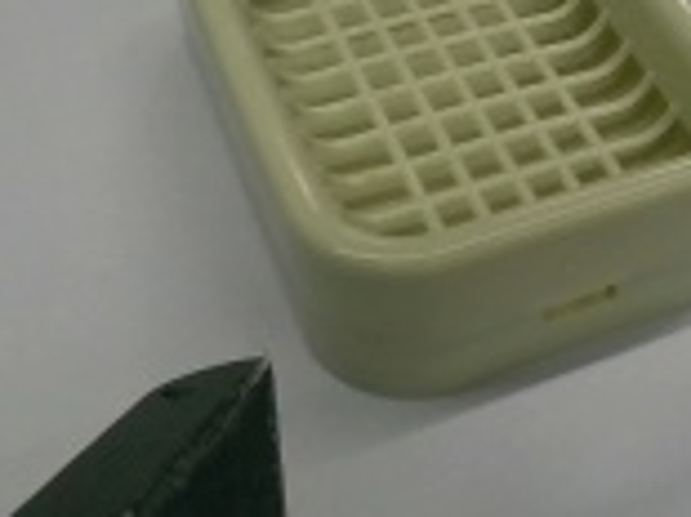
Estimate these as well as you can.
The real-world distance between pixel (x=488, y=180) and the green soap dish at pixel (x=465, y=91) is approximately 0.023 metres.
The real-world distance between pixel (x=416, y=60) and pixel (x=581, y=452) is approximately 0.087 metres.
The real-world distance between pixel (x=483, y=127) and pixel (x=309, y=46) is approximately 0.041 metres.
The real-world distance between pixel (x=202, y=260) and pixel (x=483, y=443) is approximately 0.065 metres.
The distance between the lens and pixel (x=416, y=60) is 0.198 metres.
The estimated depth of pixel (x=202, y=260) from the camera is 0.190 metres.
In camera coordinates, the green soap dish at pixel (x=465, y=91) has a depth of 0.188 metres.
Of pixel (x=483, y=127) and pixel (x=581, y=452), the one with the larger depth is pixel (x=483, y=127).
